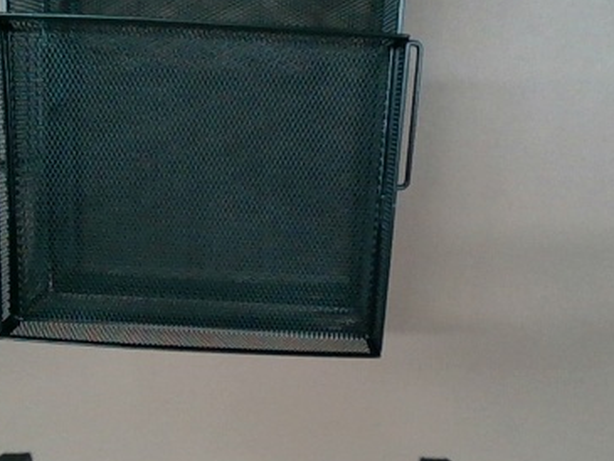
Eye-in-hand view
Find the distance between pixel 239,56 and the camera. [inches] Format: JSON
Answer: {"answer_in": 16.1}
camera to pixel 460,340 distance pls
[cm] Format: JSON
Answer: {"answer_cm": 57.8}
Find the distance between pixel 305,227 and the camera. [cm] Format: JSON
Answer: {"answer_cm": 52.9}
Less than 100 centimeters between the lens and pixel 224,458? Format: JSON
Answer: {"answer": true}
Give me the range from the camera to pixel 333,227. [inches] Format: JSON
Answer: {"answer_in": 20.8}
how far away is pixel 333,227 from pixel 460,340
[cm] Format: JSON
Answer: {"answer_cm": 15.8}
